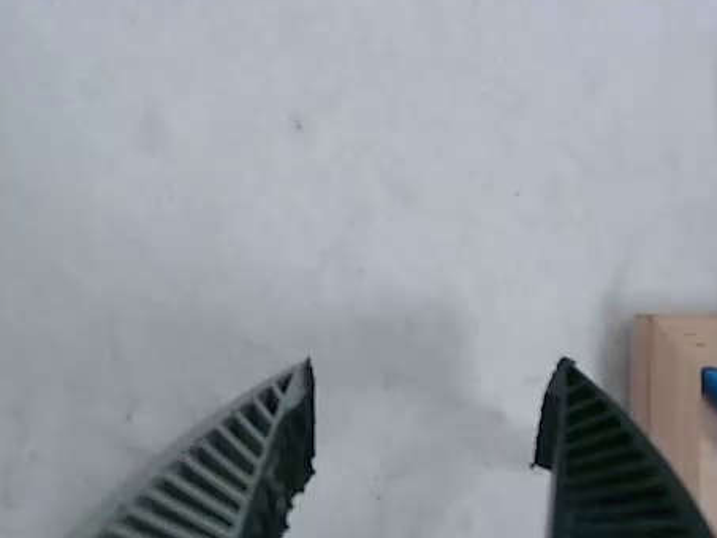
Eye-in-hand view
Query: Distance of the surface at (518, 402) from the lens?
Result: around 139 mm
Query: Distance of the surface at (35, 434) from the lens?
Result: around 137 mm
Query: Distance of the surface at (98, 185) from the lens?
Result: around 140 mm
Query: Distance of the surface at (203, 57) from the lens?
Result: around 142 mm
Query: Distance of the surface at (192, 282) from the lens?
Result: around 139 mm
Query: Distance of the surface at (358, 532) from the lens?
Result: around 137 mm
